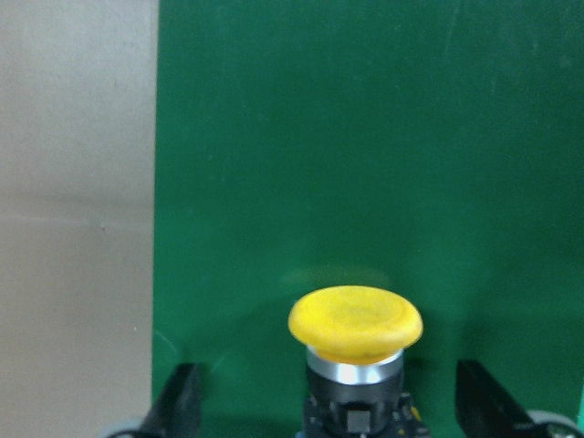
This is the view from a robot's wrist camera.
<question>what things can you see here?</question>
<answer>a yellow-topped object, a green surface, a pale grey-beige surface, dark gripper fingers</answer>
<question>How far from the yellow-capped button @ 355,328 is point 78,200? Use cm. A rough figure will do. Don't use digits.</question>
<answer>Fifteen centimetres.</answer>
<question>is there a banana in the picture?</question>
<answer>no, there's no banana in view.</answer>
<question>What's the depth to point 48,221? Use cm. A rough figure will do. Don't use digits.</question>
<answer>Twenty-one centimetres.</answer>
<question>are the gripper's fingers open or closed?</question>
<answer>open</answer>
